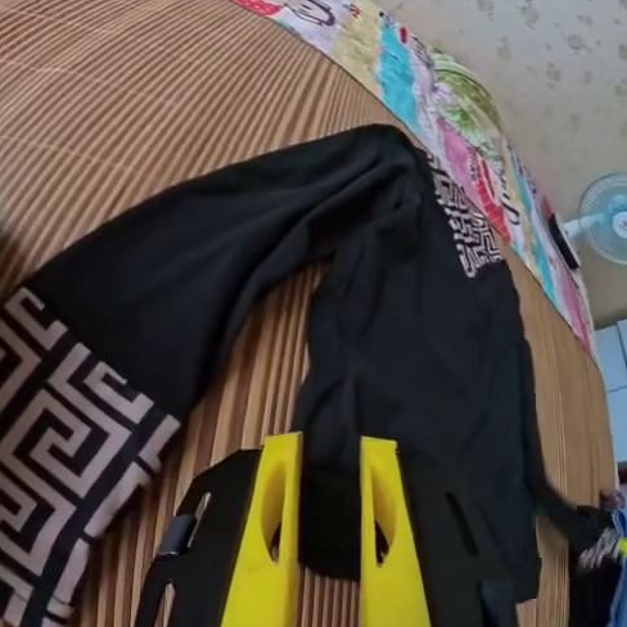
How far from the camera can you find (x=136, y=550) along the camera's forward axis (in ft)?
0.396

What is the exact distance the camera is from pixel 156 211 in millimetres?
201

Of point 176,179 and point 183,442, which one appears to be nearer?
point 183,442

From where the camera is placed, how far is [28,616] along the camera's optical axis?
7.8 centimetres

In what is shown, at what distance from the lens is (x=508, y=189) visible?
2.779ft

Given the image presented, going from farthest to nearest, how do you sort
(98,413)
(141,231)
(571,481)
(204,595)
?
(571,481), (141,231), (98,413), (204,595)

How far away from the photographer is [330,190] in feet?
0.981

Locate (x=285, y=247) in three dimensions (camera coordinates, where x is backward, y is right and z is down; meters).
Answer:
(-0.238, -0.017, -0.043)

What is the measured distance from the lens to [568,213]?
1.274 metres

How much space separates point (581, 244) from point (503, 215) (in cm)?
71.9

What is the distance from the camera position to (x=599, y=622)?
33.5 centimetres

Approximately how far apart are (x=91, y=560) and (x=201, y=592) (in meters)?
0.094

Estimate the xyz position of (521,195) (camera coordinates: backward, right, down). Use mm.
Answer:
(-952, 567, -376)

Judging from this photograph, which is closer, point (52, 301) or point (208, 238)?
point (52, 301)

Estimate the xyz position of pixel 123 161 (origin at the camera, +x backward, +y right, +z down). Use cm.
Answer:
(-20.4, -11.1, -10.0)

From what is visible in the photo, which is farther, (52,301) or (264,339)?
(264,339)

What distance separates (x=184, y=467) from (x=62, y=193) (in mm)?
160

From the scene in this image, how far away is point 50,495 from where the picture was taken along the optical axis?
109 millimetres

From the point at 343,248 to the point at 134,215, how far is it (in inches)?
6.12

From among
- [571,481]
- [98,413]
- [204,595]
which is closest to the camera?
[204,595]

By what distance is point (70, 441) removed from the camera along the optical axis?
0.125 metres

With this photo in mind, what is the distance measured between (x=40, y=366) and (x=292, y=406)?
13.3 centimetres

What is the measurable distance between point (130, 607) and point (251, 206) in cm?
23.3
